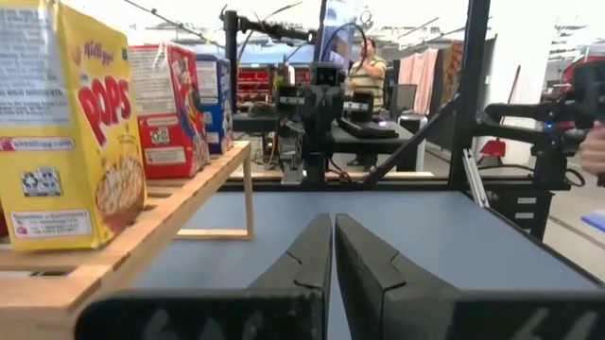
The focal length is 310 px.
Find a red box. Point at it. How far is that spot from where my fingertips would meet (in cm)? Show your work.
Where the fingertips would meet: pixel (333, 226), depth ≈ 11.0 cm
Red box: pixel (163, 62), depth ≈ 25.8 cm
Ahead = object depth - fingertip depth = 25.8 - 11.0 = 14.8 cm
Right of the fingertips ≈ -13.1 cm
Down from the fingertips ≈ -11.3 cm
Distance = √(ahead² + right² + down²) = √(14.8² + (-13.1)² + (-11.3)²) = 22.8 cm
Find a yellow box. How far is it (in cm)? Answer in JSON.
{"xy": [72, 178], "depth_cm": 14.9}
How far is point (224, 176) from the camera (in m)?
0.35
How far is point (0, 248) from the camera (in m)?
0.16
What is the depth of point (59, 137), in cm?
14.3
